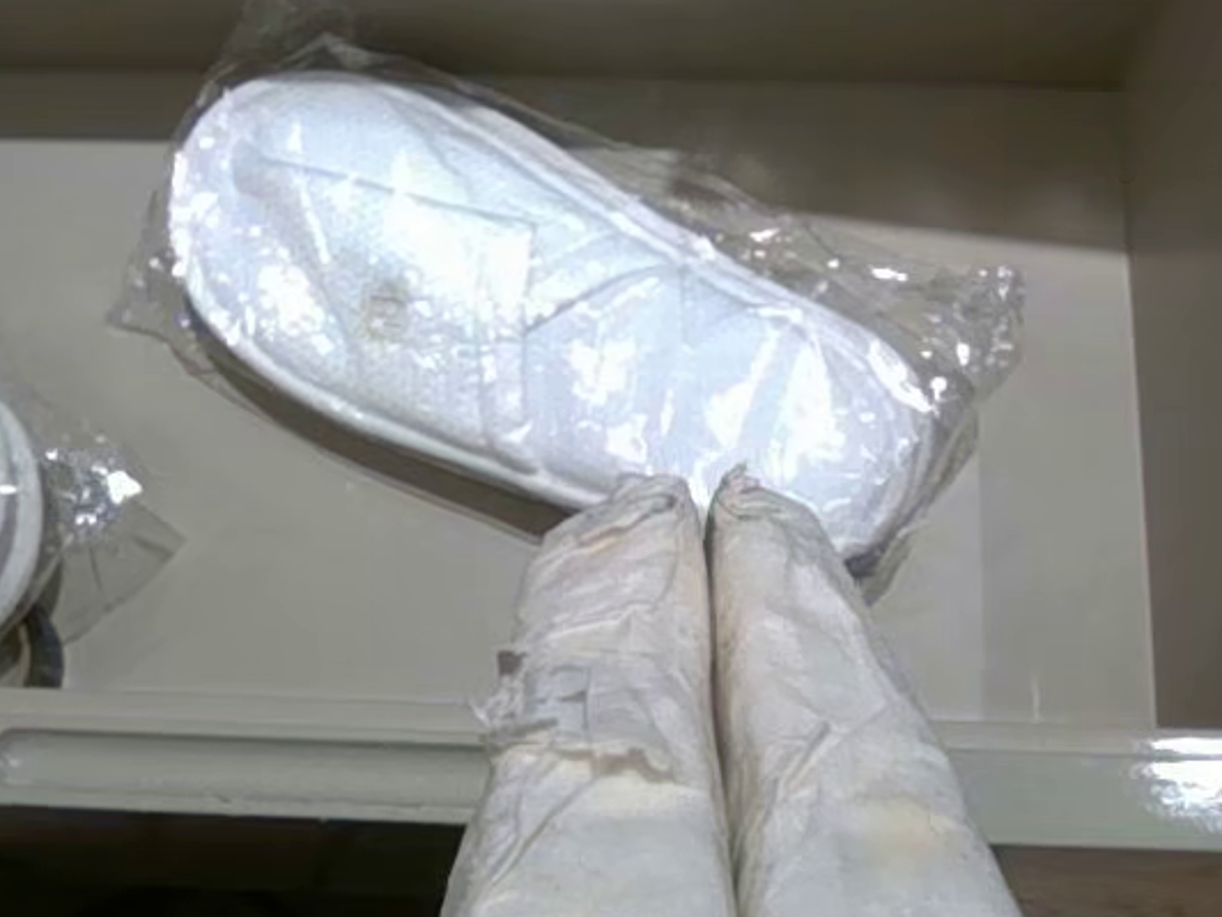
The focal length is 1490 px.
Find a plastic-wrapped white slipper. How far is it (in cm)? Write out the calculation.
Position in the image: (465, 299)
Opposite edges: (182, 149), (911, 514)
Span in pixels = sqrt((911 - 182)^2 + (514 - 149)^2) = 815 px
Actual span ≈ 27.9 cm
Depth = focal length * actual span / span in pixels = 1490 * 27.9 / 815 = 51.0 cm
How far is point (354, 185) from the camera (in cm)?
49.3
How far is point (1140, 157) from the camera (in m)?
0.52
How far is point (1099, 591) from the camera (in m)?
0.51
